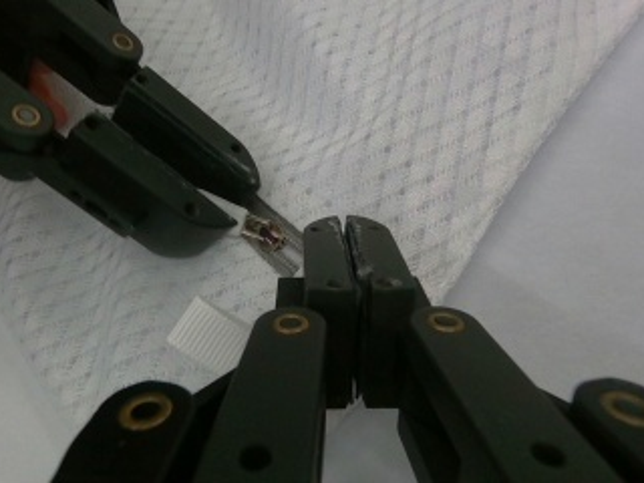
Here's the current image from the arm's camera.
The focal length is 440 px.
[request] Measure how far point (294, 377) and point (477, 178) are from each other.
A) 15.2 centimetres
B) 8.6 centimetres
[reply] B
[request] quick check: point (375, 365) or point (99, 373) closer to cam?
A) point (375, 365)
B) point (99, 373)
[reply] A
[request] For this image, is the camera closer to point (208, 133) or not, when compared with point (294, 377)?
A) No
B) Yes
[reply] A
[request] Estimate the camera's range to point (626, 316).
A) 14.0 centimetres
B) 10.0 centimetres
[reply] B
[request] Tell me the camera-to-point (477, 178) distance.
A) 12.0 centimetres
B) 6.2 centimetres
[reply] A
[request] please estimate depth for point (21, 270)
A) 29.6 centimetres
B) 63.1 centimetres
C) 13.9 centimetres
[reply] C
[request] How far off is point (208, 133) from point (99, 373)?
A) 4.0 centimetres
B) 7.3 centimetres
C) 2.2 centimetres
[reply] B
